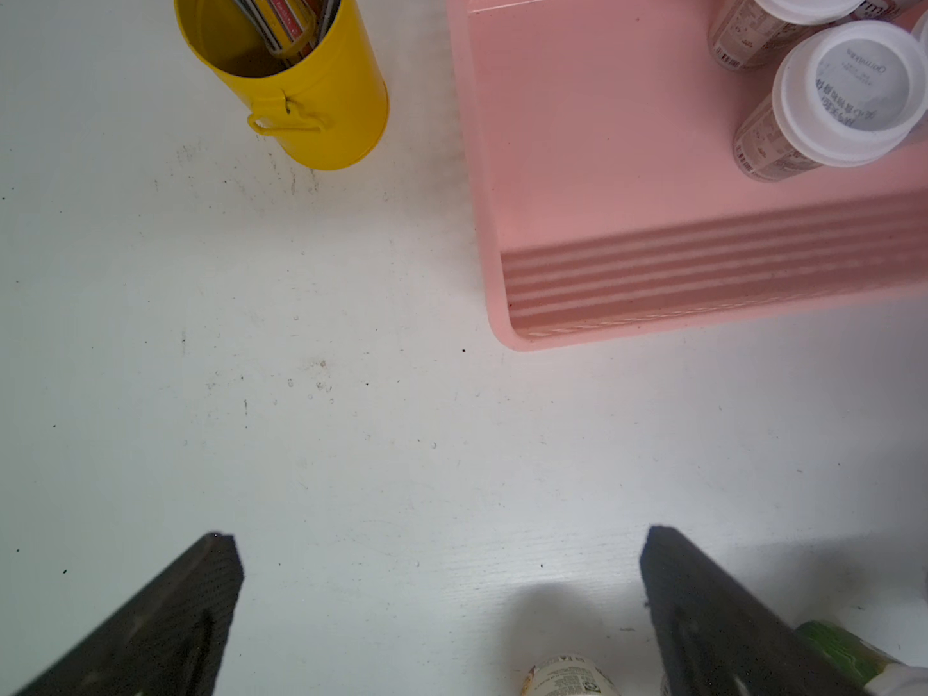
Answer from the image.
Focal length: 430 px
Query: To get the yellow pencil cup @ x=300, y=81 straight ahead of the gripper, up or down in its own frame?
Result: You'd move up.
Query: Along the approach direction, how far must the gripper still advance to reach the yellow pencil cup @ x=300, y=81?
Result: I'd say 7.2 inches.
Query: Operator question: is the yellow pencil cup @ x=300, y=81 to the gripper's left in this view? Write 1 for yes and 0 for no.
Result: 1
